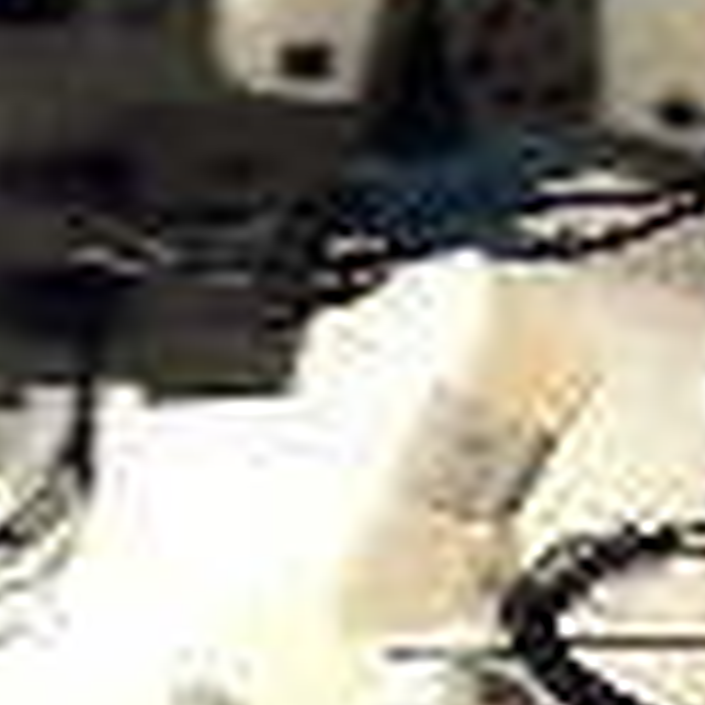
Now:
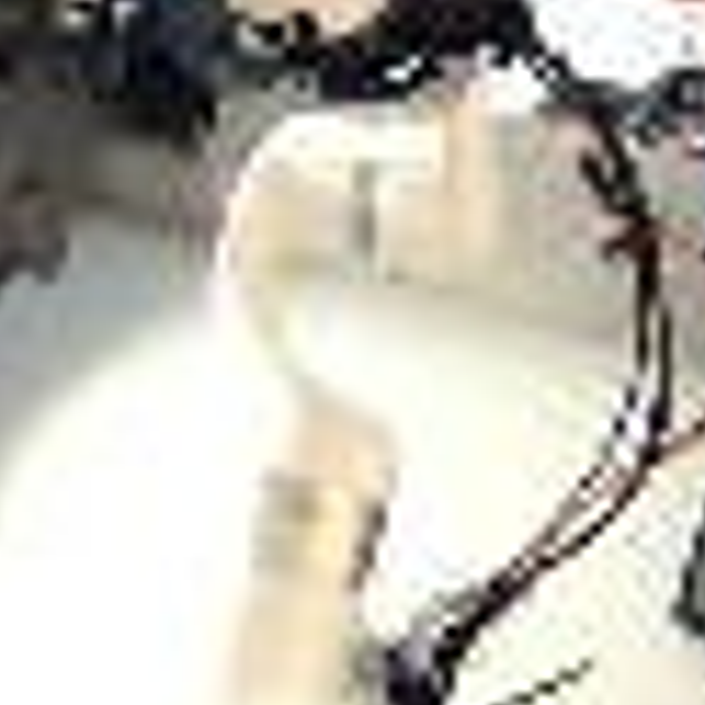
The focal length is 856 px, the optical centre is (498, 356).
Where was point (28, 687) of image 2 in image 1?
[84, 632]
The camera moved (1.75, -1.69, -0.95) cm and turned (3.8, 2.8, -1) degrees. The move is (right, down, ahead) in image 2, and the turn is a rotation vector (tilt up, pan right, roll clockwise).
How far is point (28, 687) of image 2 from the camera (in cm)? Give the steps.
Match in image 1: (84, 632)
Lens distortion: too large to triangulate
Depth by eye ≈ 168.5 cm
